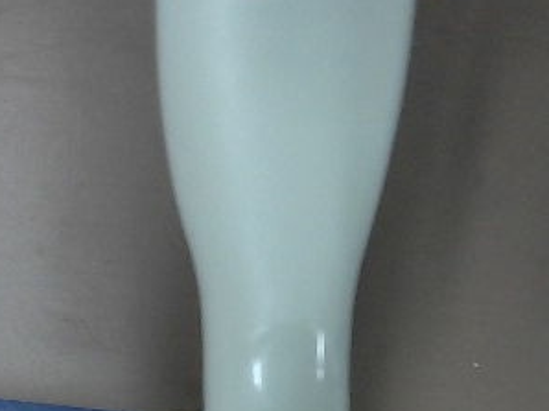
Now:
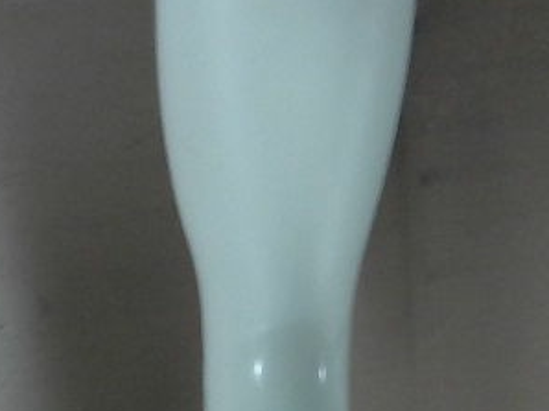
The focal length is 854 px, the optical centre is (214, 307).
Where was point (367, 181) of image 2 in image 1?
moved
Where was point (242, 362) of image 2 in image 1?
moved
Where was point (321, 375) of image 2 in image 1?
moved
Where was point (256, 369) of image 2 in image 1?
moved
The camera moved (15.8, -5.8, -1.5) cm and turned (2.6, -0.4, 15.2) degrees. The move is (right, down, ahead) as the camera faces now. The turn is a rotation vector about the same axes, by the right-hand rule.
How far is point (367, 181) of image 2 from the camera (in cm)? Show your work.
In image 1: it moved, so can't triangulate
Depth ≈ 13.1 cm
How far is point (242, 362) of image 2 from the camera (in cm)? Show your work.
In image 1: it moved, so can't triangulate
Depth ≈ 13.3 cm
